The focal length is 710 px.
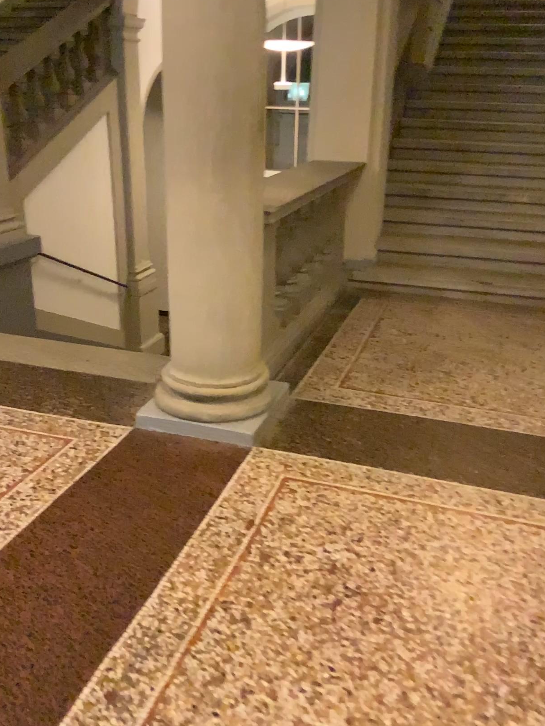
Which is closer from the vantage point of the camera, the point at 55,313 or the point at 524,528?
the point at 524,528

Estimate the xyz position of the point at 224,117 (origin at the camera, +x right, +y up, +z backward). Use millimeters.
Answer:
(-173, 886, -2556)

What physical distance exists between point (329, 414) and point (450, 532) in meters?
0.93

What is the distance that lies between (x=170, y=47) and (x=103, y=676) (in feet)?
6.59

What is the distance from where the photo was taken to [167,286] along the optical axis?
9.21ft

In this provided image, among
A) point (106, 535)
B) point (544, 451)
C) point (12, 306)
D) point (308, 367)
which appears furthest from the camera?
point (12, 306)

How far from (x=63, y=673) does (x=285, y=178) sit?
2601 mm

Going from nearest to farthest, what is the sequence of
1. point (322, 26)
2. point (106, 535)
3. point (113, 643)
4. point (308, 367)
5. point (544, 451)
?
point (113, 643), point (106, 535), point (544, 451), point (308, 367), point (322, 26)

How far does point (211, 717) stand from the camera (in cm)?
167

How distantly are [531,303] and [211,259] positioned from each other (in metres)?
2.85

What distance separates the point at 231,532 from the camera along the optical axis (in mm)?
2346

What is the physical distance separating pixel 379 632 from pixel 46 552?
3.41 feet

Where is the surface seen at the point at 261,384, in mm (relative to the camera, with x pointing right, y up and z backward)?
(-45, -87, -2972)

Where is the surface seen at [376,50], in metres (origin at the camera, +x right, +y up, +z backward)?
(0.68, 2.05, -4.63)

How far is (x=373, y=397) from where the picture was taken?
3341 millimetres

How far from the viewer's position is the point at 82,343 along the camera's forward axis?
3.83 meters

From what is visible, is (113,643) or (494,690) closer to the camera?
(494,690)

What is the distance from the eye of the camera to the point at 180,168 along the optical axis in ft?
8.56

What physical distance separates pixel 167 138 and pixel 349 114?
245 cm

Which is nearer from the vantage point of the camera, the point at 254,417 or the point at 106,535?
the point at 106,535

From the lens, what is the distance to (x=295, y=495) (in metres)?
2.55

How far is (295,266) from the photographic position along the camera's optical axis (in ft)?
12.9

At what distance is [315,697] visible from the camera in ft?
5.67
